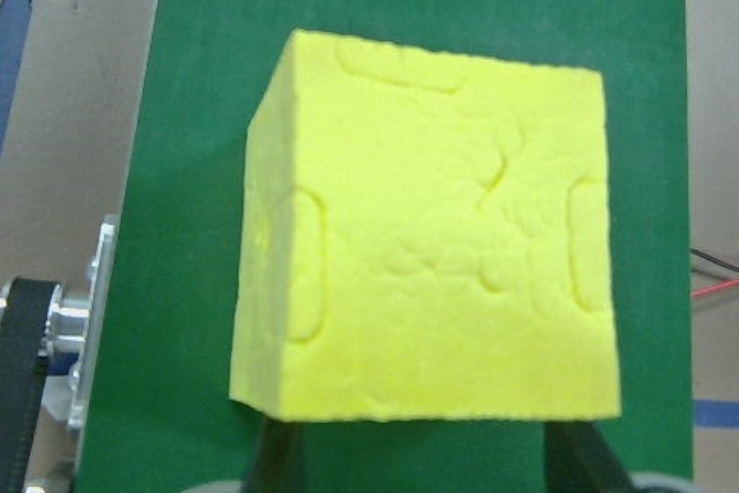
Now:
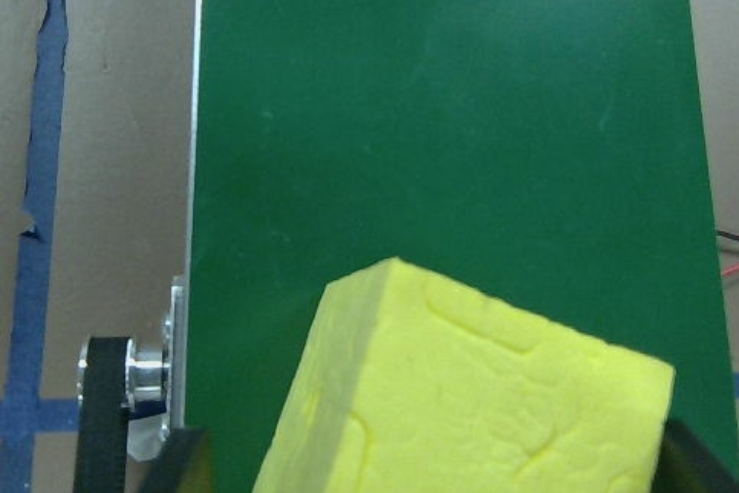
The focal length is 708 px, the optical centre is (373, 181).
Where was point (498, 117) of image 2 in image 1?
hidden
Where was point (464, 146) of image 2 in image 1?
hidden
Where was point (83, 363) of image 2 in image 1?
[2, 303]
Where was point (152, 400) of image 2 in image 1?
[72, 349]
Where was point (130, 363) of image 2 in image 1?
[54, 309]
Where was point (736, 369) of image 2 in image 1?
[698, 395]
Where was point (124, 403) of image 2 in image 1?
[42, 350]
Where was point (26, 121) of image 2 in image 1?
out of view
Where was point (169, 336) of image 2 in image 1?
[93, 276]
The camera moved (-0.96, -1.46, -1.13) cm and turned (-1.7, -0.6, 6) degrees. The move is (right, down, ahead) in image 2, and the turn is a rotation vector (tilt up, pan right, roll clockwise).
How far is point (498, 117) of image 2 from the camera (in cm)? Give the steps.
Match in image 1: hidden, so can't triangulate
Depth ~ 20.0 cm
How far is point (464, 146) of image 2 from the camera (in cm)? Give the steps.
Match in image 1: hidden, so can't triangulate
Depth ~ 19.6 cm
